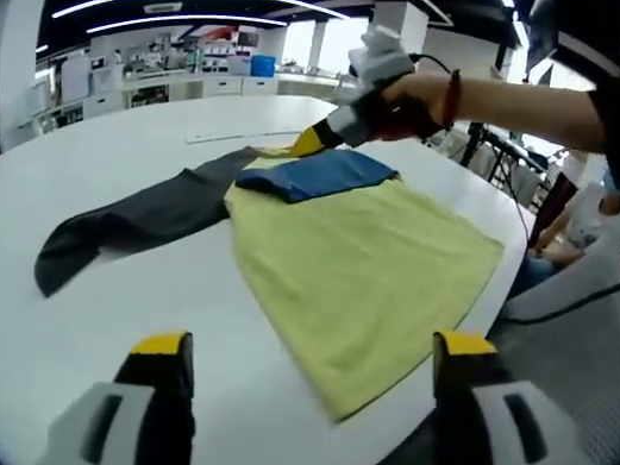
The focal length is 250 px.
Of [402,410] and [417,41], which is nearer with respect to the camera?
[402,410]

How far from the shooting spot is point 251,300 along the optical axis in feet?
0.676

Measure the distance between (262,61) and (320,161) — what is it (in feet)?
7.918

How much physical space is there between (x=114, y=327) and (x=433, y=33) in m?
5.520

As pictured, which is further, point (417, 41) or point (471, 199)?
point (417, 41)

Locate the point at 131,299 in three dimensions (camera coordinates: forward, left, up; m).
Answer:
(0.178, 0.160, -0.059)

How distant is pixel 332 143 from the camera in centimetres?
29.2

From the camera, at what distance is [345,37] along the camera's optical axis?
13.504ft

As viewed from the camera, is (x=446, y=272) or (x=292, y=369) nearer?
(x=292, y=369)

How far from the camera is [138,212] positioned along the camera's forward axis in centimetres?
26.1

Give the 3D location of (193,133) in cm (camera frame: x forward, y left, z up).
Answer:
(52.6, 27.9, 23.7)

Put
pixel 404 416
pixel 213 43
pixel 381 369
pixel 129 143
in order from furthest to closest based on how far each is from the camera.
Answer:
pixel 213 43
pixel 129 143
pixel 381 369
pixel 404 416

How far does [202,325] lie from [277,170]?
27.3 centimetres

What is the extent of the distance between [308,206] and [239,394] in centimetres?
24.2

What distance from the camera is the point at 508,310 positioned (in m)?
0.228

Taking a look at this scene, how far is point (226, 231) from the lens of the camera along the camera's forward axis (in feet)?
0.895

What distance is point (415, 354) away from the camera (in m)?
0.179

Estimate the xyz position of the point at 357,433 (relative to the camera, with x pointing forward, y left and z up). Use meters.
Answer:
(0.125, -0.031, -0.133)

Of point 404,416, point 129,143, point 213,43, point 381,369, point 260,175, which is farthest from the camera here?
point 213,43

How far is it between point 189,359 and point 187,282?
0.128m

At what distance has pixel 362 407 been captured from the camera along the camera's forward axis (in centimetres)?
14.2

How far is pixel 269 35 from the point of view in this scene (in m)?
4.742

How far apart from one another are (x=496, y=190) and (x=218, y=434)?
819 millimetres
